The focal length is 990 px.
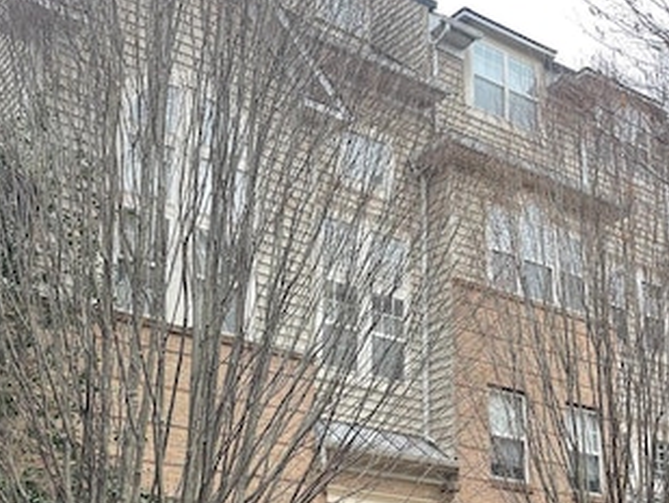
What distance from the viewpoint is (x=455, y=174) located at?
12.8 m

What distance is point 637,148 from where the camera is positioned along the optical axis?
9.92 meters

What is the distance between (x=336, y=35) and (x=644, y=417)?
207 inches

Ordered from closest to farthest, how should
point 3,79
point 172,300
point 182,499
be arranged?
point 182,499
point 3,79
point 172,300

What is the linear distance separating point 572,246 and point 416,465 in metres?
4.10

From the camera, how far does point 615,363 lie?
36.3 feet

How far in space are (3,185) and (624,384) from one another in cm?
678

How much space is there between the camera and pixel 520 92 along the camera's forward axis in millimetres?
17960

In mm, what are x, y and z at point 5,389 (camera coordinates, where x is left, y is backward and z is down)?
(2767, -8183, 1153)

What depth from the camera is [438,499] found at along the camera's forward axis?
14167 mm

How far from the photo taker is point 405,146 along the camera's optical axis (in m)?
10.3

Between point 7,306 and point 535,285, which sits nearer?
point 7,306

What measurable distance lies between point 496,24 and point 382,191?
8638 mm

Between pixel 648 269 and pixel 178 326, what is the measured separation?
5.39m

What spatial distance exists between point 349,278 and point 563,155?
4.30 metres

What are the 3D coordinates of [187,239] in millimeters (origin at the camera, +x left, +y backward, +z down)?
(1244, -8378, -95)

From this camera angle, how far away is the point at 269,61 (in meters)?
8.69

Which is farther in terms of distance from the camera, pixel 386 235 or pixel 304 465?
pixel 304 465

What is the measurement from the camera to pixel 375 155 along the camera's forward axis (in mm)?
9442

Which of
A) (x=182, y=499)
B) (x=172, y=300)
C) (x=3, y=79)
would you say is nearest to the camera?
(x=182, y=499)

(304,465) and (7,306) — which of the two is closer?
(7,306)

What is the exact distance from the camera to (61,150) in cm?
836

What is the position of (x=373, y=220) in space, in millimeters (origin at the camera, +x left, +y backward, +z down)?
(-366, -9491, -288)
